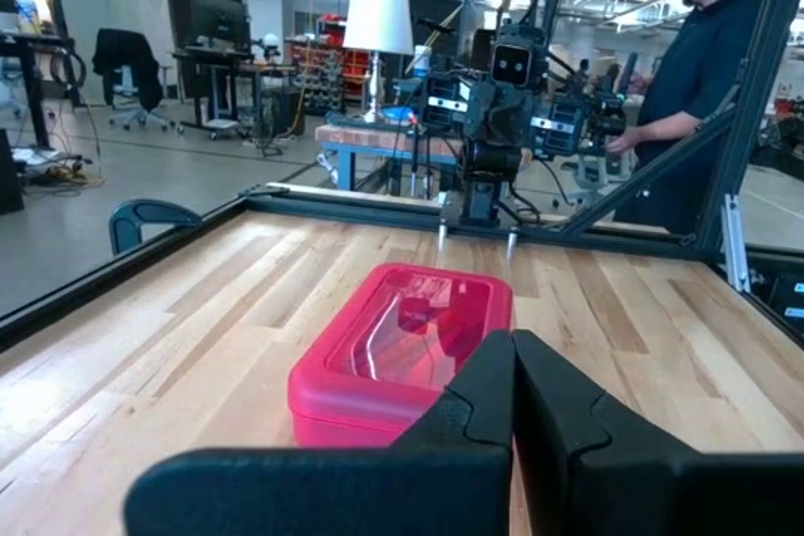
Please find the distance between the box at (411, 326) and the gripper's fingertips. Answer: 297 mm
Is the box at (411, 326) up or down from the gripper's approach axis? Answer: down
